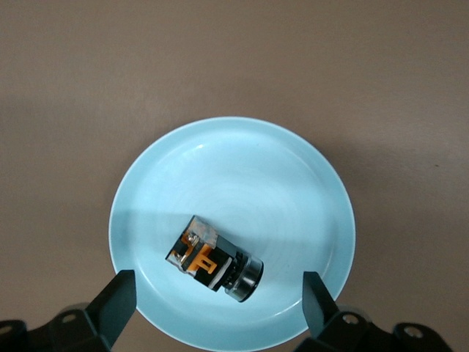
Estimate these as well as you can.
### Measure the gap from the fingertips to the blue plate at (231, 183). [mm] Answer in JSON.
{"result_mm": 83}

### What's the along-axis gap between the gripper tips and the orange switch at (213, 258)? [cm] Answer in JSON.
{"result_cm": 3.6}

